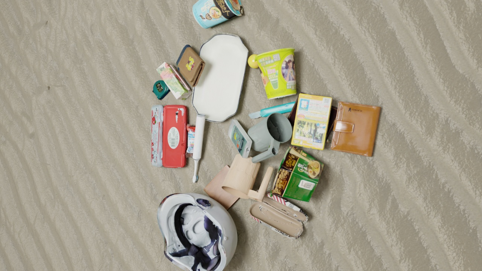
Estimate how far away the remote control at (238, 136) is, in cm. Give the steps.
Edge pixels: (230, 122), (249, 153)
Actual size parallel to the image plane ≈ 10.3 cm
Size in pixels = √((249 - 230)² + (153 - 122)²) = 36 px
Focal length ≈ 350 px
Distance = focal length · actual size / size in pixels = 350 · 10.3 / 36 = 100.1 cm
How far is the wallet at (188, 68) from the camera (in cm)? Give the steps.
Edge pixels: (187, 44), (193, 87)
Actual size parallel to the image plane ≈ 13.0 cm
Size in pixels = √((193 - 187)² + (87 - 44)²) = 43 px
Distance = focal length · actual size / size in pixels = 350 · 13.0 / 43 = 105.8 cm
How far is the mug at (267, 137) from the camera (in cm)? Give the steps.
Edge pixels: (252, 148), (290, 123)
Actual size parallel to the image plane ≈ 12.3 cm
Size in pixels = √((290 - 252)² + (148 - 123)²) = 45 px
Distance = focal length · actual size / size in pixels = 350 · 12.3 / 45 = 95.7 cm
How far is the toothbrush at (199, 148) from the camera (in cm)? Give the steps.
Edge pixels: (201, 114), (194, 182)
Actual size parallel to the image plane ≈ 21.1 cm
Size in pixels = √((201 - 194)² + (182 - 114)²) = 68 px
Distance = focal length · actual size / size in pixels = 350 · 21.1 / 68 = 108.6 cm
